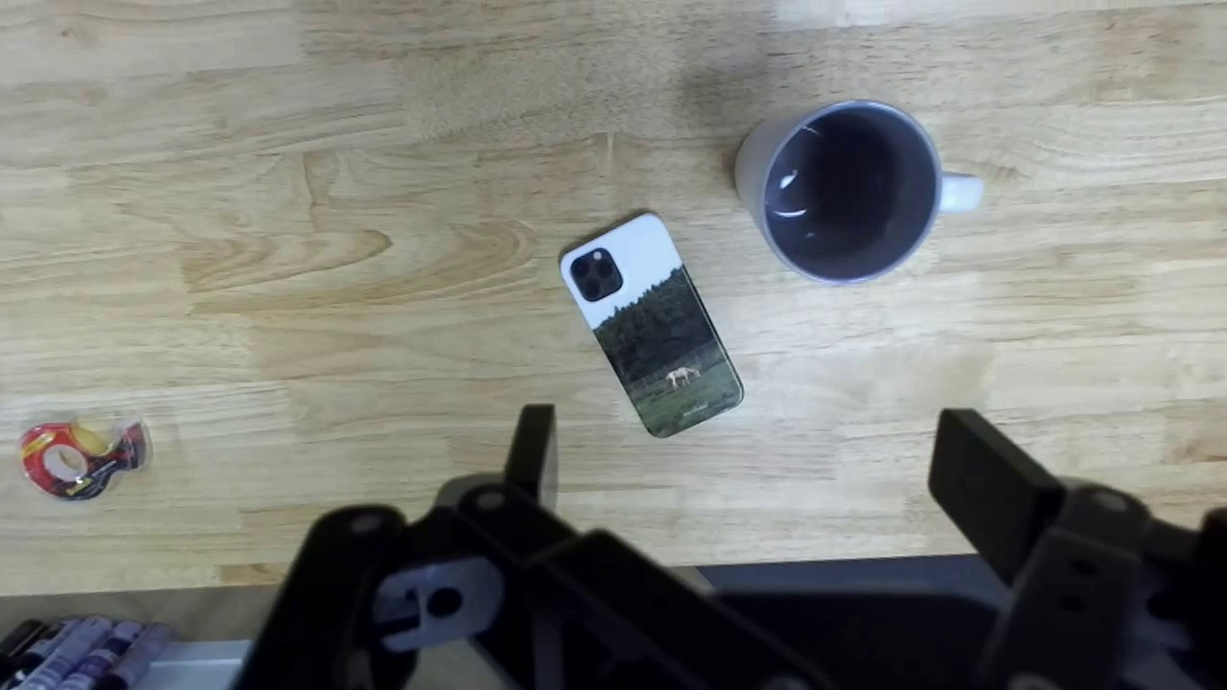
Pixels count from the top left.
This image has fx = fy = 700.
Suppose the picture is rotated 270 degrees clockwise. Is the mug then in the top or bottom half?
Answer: top
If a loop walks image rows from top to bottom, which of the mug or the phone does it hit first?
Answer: the mug
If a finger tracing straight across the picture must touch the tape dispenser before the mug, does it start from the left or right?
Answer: left
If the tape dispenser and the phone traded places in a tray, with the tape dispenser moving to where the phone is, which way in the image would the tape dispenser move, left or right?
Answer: right
